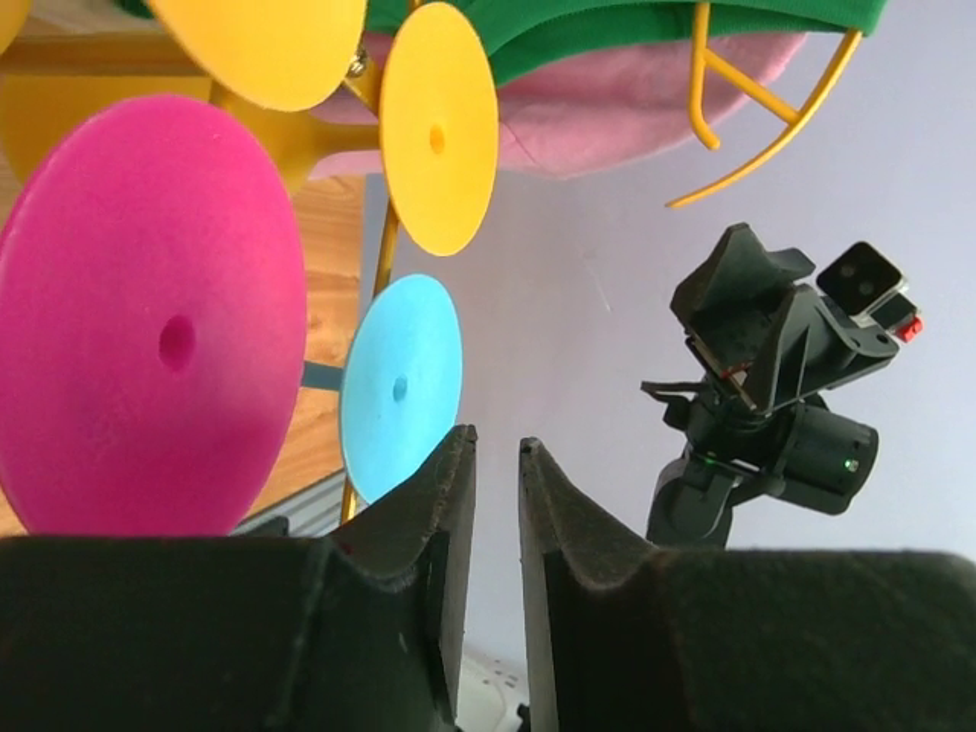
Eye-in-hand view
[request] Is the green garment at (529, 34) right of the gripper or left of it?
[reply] I'm going with right.
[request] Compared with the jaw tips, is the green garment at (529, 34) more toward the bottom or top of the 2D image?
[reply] The green garment at (529, 34) is nearer the top of the 2D image than the jaw tips.
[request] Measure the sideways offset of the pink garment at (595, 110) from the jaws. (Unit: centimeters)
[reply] That's 4.9 cm right.
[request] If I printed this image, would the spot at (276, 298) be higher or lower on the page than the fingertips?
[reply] The spot at (276, 298) is higher in the image.
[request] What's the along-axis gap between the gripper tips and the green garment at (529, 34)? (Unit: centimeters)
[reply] 22.7 cm more.
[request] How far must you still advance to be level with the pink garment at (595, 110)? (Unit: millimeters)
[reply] Still 239 mm.
